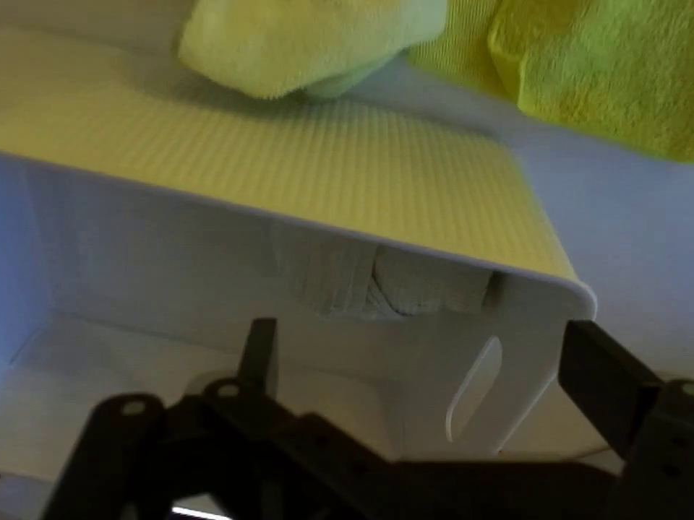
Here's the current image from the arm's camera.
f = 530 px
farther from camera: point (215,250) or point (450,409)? point (215,250)
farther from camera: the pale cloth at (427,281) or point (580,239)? point (580,239)
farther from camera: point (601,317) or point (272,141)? point (601,317)
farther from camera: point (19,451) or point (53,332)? point (53,332)
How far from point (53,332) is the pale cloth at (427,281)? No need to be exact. ~0.36 m
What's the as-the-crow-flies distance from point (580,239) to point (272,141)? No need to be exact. ~0.26 m
